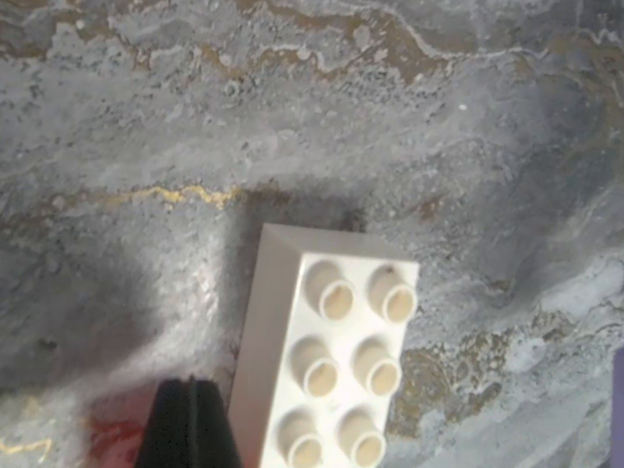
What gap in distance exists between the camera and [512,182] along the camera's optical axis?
156 mm

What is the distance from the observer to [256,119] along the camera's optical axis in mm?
108

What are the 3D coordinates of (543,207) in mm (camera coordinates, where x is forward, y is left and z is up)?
(166, -67, 10)

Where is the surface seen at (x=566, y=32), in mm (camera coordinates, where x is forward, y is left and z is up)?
(150, -71, 55)

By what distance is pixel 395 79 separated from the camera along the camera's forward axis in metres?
0.124

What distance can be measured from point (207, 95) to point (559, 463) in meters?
0.179

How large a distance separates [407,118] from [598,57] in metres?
0.069

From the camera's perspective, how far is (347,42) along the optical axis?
114 mm

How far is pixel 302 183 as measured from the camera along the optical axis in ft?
0.392

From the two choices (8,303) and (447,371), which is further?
(447,371)

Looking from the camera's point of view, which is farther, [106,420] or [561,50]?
[561,50]

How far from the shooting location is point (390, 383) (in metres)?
0.122

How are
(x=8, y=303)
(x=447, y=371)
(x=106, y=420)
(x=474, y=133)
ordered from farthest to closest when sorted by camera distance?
(x=447, y=371) > (x=474, y=133) > (x=106, y=420) > (x=8, y=303)

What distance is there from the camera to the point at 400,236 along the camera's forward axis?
0.461 ft

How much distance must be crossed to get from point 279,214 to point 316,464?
0.167ft

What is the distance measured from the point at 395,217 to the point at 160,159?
0.067 metres

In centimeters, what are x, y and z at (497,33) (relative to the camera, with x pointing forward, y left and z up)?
(13.7, -4.9, 5.1)

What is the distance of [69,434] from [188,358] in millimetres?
31

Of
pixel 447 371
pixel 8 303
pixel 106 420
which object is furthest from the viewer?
pixel 447 371

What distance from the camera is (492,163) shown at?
0.493 feet

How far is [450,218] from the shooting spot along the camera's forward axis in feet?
0.485

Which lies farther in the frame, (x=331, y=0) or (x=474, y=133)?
(x=474, y=133)

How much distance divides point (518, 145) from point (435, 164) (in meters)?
0.029
